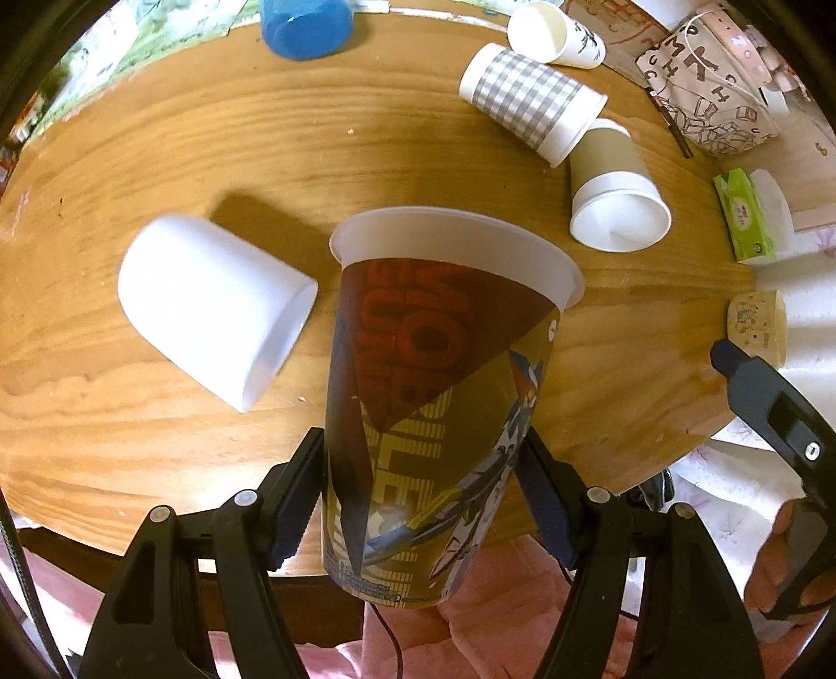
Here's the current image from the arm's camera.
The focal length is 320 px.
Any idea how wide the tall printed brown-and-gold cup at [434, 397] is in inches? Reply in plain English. Close to 2.3 inches.
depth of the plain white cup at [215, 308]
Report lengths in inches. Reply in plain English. Looks like 4.0 inches.
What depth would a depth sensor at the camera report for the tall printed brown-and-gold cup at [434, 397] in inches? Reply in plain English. Approximately 2.8 inches.
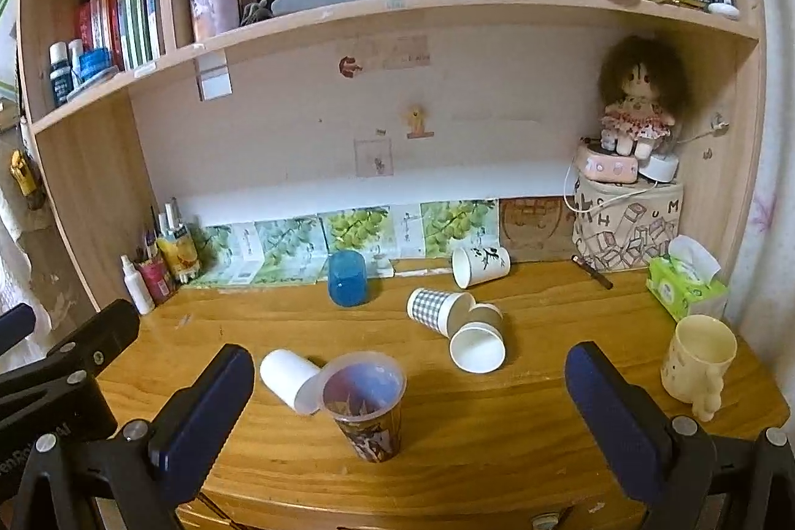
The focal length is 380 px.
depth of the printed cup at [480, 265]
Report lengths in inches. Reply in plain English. Looks like 24.6 inches.
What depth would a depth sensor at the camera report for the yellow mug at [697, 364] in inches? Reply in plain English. Approximately 12.7 inches.
